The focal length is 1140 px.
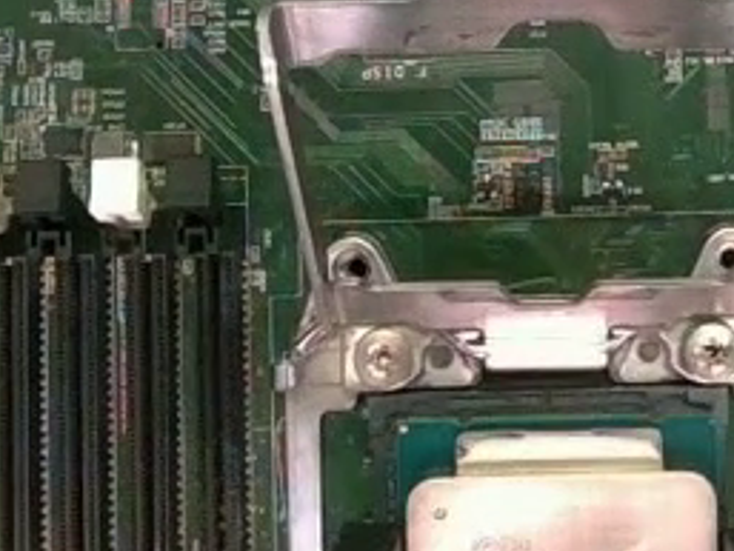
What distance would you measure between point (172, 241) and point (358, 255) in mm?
26

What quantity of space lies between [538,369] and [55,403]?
70mm

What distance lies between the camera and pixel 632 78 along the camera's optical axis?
0.533ft

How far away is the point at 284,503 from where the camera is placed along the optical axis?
17.1 centimetres

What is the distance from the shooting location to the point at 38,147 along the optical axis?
17.4 cm

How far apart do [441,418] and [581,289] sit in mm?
27

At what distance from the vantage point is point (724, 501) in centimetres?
15.5

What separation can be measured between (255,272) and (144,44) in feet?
0.125

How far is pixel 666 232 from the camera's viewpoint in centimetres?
16.3

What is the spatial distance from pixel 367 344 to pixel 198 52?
1.97 inches

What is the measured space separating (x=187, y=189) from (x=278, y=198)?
18 mm

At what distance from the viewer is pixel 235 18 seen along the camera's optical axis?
0.555ft

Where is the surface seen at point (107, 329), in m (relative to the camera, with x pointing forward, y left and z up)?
(0.171, 0.037, -0.007)

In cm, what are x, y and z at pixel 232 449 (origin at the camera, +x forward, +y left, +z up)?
(17.2, 1.9, -2.5)

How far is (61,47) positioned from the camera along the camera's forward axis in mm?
173

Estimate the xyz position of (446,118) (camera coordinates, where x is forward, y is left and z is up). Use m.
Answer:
(0.166, -0.012, 0.023)

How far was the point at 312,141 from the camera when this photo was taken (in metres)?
0.169

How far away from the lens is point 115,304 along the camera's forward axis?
170mm
